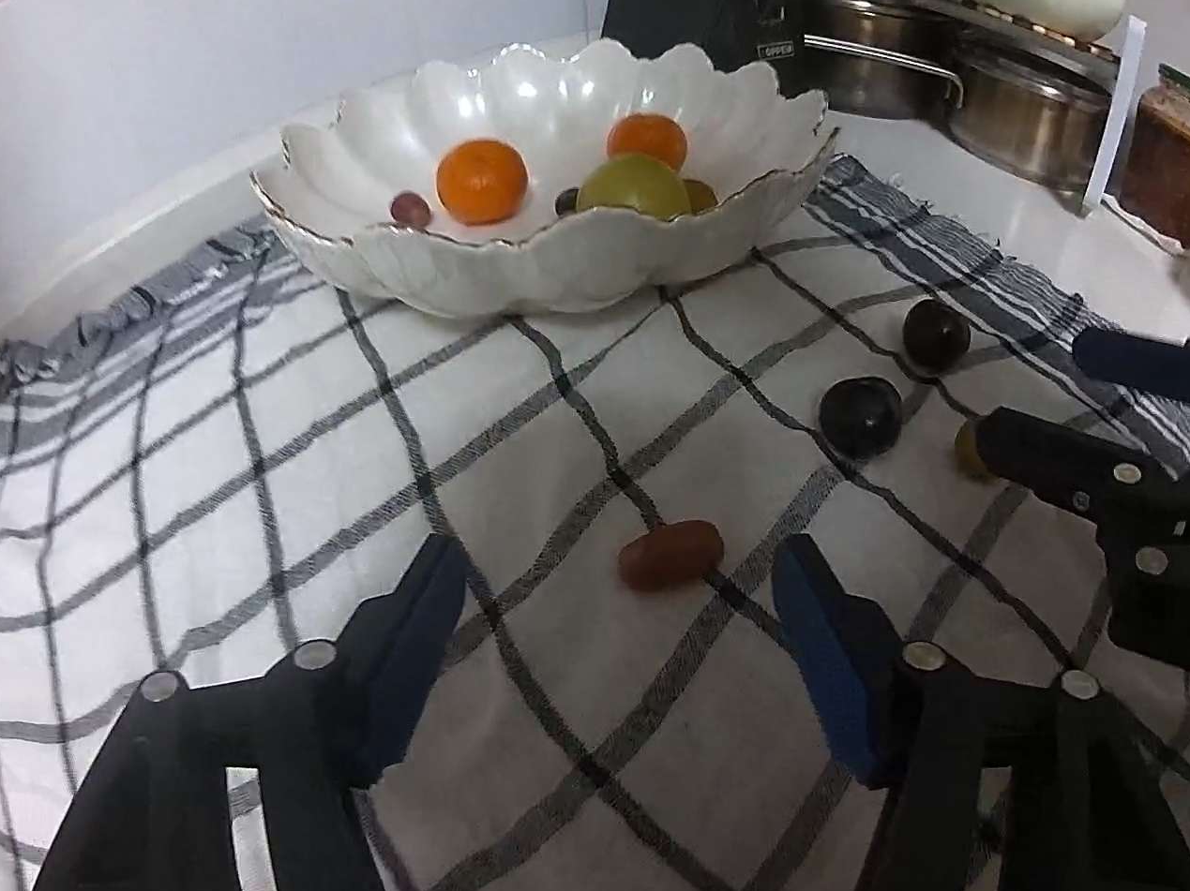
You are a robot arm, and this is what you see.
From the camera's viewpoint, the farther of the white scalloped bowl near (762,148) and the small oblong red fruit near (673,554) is the white scalloped bowl.
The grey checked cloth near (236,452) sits 19 cm from the camera.
